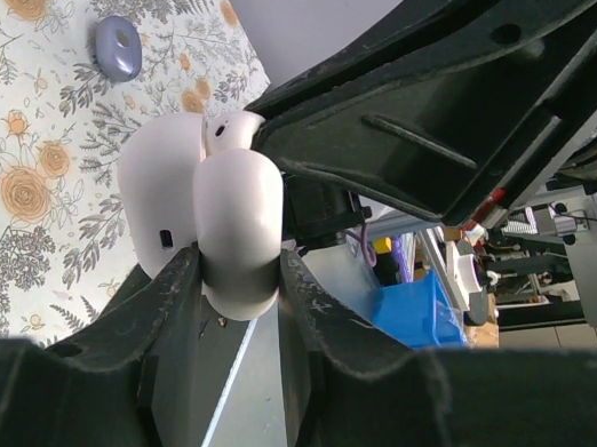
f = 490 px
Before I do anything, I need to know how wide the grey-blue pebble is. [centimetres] 4.4
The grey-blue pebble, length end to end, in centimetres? 6.1
